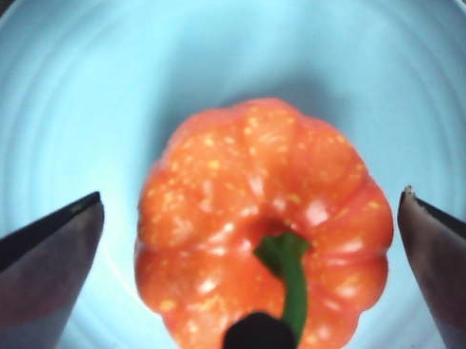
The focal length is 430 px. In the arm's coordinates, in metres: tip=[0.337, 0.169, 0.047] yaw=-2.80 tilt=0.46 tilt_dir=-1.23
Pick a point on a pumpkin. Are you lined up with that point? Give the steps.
Pumpkin: at (268, 258)
Where the gripper would land: (251, 203)
Offset right in the image ≈ 0.004 m
Offset up in the image ≈ -0.010 m
Image right, in the arm's axes = (cos(yaw), sin(yaw)) = (cos(-2.80), sin(-2.80)) = (-0.942, -0.335)
Image up, in the arm's axes = (-sin(yaw), cos(yaw)) = (0.335, -0.942)
Move = offset right × image right + offset up × image up = 0.004 × (-0.942, -0.335) + (-0.010) × (0.335, -0.942) = (-0.007, 0.008) m
Goal = tip + move = (0.337, 0.169) + (-0.007, 0.008) = (0.330, 0.177) m
Length of the move = √((-0.007)² + 0.008²) = 0.011 m
Lined up (within 0.02 m)? 0.011 < 0.02, so yes
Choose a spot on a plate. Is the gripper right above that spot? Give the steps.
Plate: at (65, 65)
Where the gripper would land: (251, 203)
Offset right in the image ≈ -0.070 m
Offset up in the image ≈ 0.047 m
Image right, in the arm's axes = (cos(yaw), sin(yaw)) = (cos(-2.80), sin(-2.80)) = (-0.942, -0.335)
Image up, in the arm's axes = (-sin(yaw), cos(yaw)) = (0.335, -0.942)
Move = offset right × image right + offset up × image up = -0.070 × (-0.942, -0.335) + 0.047 × (0.335, -0.942) = (0.082, -0.021) m
Goal = tip + move = (0.337, 0.169) + (0.082, -0.021) = (0.419, 0.148) m
Length of the move = √(0.082² + (-0.021)²) = 0.085 m
Lined up (within 0.02 m)? 0.085 ≥ 0.02, so no
